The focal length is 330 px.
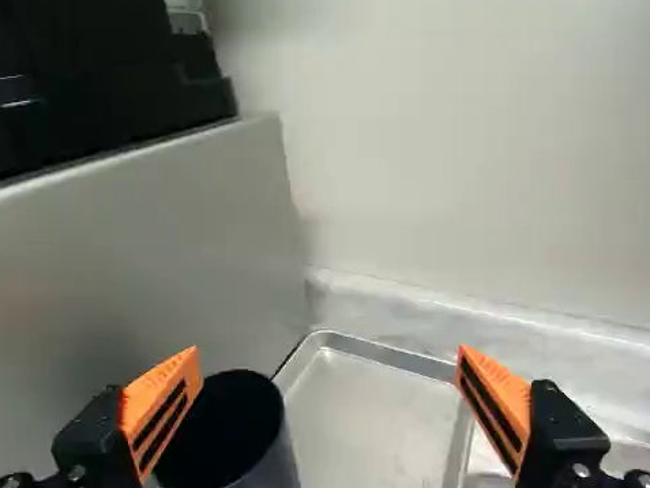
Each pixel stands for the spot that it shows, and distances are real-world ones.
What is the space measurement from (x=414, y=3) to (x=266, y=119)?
16.9cm

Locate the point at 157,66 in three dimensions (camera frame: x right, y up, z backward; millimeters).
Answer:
(-127, 133, -261)

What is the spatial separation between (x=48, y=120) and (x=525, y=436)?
0.291 meters

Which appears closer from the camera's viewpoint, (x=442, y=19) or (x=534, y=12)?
(x=534, y=12)

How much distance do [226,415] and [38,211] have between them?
18.6 centimetres

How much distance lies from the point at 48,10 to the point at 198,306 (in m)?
0.211

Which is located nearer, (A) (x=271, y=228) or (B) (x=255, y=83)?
(A) (x=271, y=228)

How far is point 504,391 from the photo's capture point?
12.8cm

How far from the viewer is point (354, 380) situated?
421 millimetres

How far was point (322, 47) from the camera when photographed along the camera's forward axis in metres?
0.369

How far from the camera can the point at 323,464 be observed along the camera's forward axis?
12.78 inches

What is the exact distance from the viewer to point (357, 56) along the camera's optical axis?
357 millimetres

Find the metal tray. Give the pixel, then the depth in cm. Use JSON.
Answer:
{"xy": [367, 431], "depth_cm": 35.4}

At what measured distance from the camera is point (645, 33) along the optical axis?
255 millimetres

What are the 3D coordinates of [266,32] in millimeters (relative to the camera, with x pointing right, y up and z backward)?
(-65, 233, -389)

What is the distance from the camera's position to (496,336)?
0.388 meters

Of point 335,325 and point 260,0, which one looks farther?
point 335,325

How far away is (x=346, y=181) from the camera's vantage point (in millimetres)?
423
